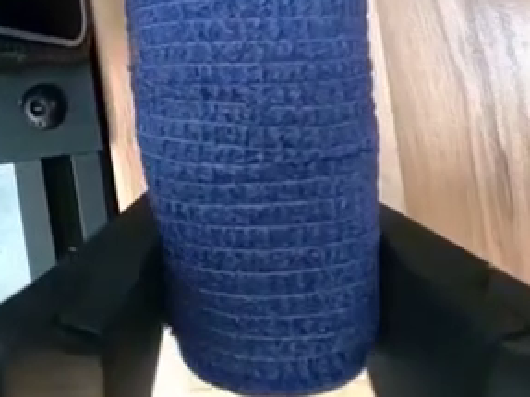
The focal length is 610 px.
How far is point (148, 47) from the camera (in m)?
0.08
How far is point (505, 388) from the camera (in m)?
0.06
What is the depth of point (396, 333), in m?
0.08
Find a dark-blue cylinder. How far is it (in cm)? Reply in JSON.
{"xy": [242, 54], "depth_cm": 7.1}
